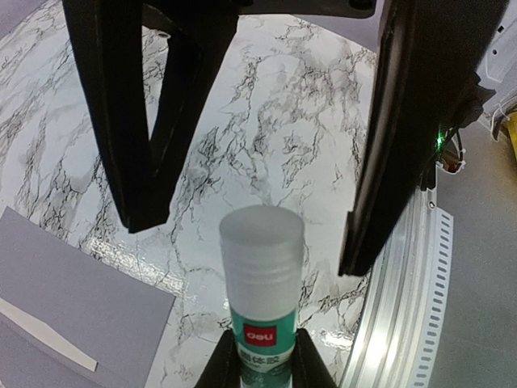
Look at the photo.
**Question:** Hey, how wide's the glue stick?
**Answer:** Close to 0.7 inches.

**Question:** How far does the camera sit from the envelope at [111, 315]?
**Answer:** That's 8.0 inches.

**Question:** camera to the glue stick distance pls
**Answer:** About 2.2 inches.

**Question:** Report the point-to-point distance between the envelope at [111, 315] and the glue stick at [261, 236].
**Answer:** It's about 8.7 inches.

